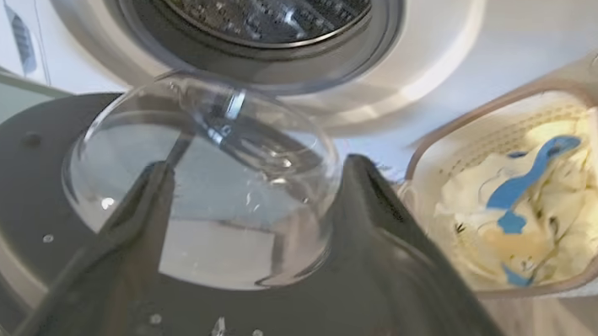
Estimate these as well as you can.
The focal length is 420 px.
Operator: Which sits closer to the camera, the point at (x=421, y=188) or the point at (x=593, y=252), in this frame?
Robot: the point at (x=593, y=252)
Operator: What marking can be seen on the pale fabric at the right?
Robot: The pale fabric has a printed design with blue and tan shapes.
Operator: Check: the point at (x=460, y=71) nearer than 70 centimeters to camera?
Robot: yes
Operator: What's the z-distance of the clothes located at (x=531, y=212) from the camera?
Robot: 50.1 centimeters
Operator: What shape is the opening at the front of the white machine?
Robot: Round
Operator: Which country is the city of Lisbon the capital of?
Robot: Lisbon is the capital of Portugal.
Operator: Find the distance between the point at (x=471, y=255) and the camera.
Robot: 58.6 centimeters
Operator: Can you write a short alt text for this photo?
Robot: A gripper's view of a white front-loading washing machine with a basket of laundry beside it.
